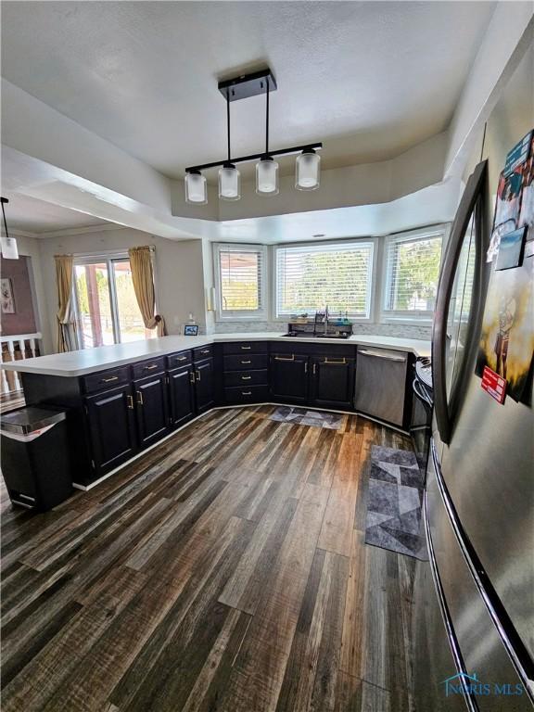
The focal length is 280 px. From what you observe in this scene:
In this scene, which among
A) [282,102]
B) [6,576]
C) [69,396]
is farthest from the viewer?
[69,396]

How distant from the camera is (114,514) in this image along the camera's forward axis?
1954 millimetres

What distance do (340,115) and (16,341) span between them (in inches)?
225

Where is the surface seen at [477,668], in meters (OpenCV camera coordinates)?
(0.38, 0.57, 0.52)

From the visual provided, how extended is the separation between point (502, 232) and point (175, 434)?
3.13 meters

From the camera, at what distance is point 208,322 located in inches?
156

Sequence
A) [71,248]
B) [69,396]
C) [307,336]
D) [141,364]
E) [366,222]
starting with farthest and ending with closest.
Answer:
[71,248], [307,336], [366,222], [141,364], [69,396]

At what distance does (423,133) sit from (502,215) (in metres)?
2.14

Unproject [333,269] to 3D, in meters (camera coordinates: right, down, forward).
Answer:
(0.94, -1.23, 4.04)

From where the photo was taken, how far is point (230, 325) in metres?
4.23

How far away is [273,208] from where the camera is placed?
115 inches

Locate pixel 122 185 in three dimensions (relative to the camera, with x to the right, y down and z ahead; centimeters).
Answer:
(-119, -140, 235)

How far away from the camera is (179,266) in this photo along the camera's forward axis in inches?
155

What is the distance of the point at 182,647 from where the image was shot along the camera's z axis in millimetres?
1196

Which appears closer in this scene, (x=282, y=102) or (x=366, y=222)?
(x=282, y=102)

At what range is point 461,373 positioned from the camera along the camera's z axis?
0.75m

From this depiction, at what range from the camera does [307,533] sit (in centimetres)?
178

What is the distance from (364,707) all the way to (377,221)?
350 centimetres

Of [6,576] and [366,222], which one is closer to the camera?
[6,576]

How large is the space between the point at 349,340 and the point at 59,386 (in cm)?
291

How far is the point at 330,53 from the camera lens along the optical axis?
4.75 feet

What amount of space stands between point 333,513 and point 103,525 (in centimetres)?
153
